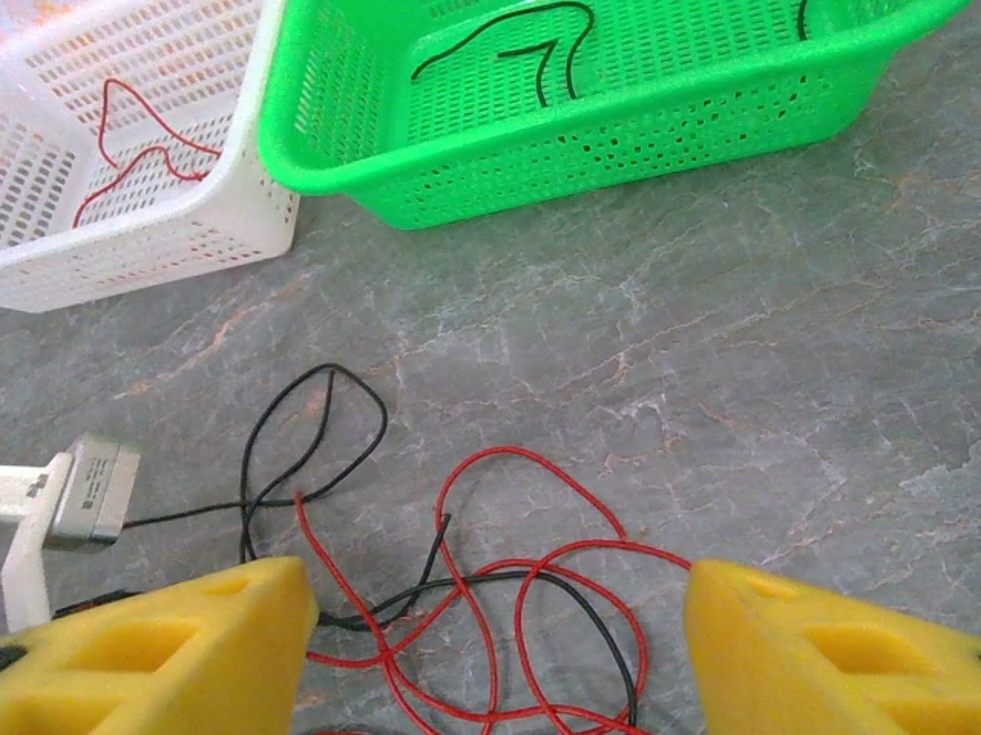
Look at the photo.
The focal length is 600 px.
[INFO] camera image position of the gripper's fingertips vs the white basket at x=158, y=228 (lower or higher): lower
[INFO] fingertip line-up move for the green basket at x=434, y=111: 4.8 centimetres to the left and 4.6 centimetres up
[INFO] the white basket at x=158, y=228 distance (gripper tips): 36.8 centimetres
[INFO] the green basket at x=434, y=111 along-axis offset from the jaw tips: 42.0 centimetres
